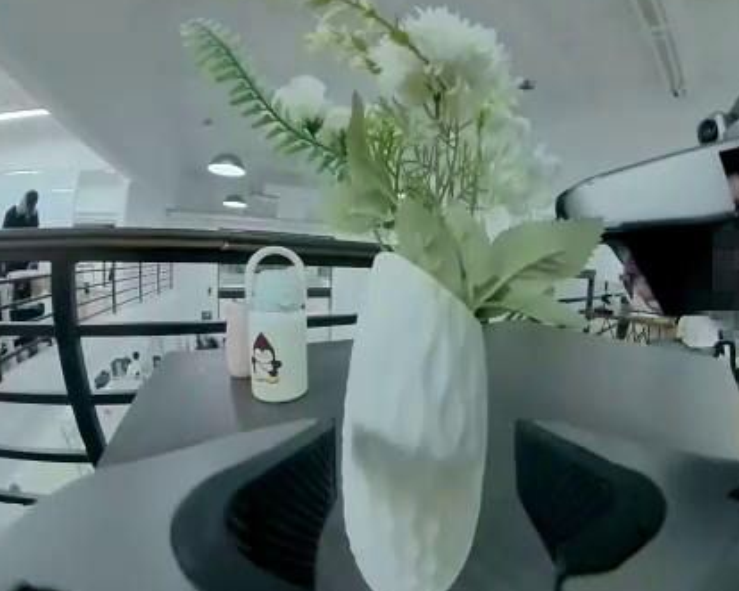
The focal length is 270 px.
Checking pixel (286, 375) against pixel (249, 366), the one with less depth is pixel (286, 375).
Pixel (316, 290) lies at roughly 8.139 m from the camera.
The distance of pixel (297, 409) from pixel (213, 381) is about 0.192 m.
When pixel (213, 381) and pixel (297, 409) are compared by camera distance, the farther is pixel (213, 381).
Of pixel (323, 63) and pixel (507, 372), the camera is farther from pixel (323, 63).
